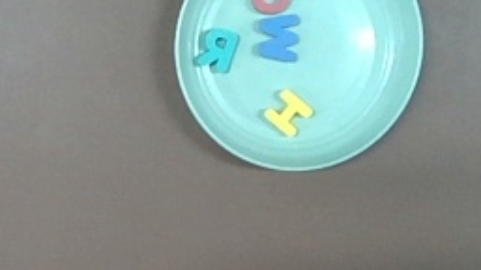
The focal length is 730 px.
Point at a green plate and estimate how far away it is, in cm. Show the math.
Location: (298, 27)
Endpoints: (176, 45), (422, 45)
Span in pixels = 422 - 176 = 246 px
Actual span ≈ 19.8 cm
Depth = focal length * actual span / span in pixels = 730 * 19.8 / 246 = 58.8 cm
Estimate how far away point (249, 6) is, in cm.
59.9
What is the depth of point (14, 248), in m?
0.65
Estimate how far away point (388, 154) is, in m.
0.62
